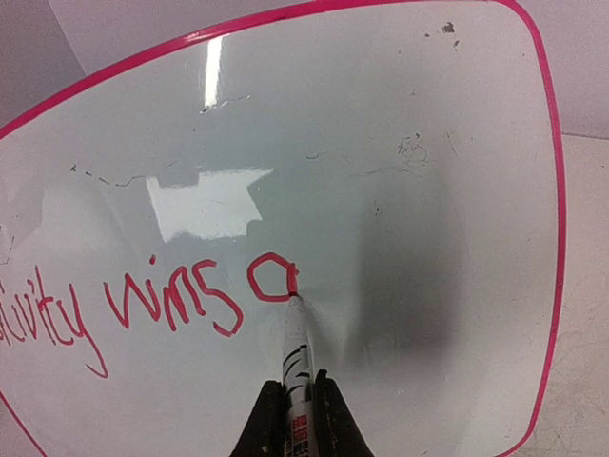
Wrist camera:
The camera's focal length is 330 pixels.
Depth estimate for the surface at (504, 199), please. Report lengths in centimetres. 13.0 cm.
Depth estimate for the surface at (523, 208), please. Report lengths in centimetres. 13.0 cm.
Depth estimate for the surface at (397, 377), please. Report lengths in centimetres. 15.2 cm.
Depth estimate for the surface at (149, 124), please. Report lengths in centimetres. 12.7 cm.
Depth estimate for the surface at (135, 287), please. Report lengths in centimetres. 14.5 cm.
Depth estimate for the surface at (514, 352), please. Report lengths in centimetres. 14.9 cm.
